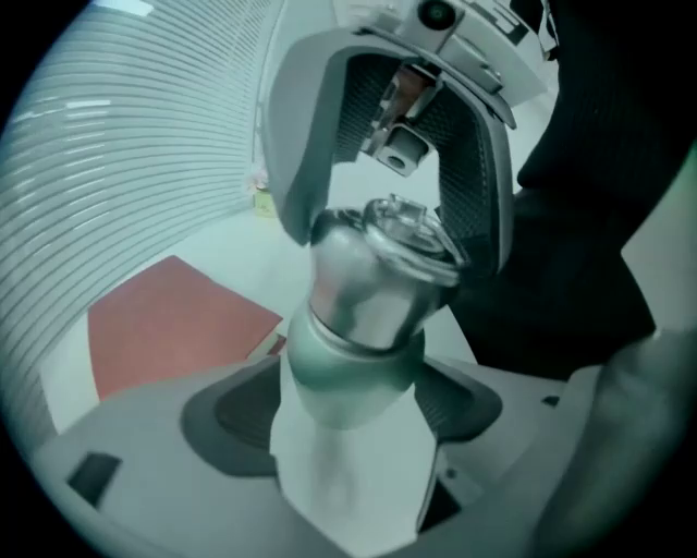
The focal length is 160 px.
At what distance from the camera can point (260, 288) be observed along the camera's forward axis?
222mm

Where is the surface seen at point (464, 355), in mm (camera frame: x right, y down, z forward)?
(151, 101, 178)

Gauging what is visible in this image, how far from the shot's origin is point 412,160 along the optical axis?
119 mm

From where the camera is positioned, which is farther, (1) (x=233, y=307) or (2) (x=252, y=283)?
(2) (x=252, y=283)

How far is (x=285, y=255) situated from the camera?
1.010ft

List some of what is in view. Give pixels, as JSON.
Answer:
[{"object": "lid", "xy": [412, 238]}]

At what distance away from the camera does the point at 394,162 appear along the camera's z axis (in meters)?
0.128

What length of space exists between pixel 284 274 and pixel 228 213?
1.402 feet

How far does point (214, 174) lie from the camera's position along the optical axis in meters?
0.353

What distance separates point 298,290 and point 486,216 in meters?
0.223

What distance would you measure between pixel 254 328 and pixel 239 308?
0.102 ft

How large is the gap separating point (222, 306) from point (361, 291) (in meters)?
0.157

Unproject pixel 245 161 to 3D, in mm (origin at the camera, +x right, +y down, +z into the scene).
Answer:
(-373, -422, 462)

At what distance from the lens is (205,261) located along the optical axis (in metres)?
0.250

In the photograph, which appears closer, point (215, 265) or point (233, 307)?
point (233, 307)

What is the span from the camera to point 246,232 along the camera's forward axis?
1.224ft

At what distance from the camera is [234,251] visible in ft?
0.962
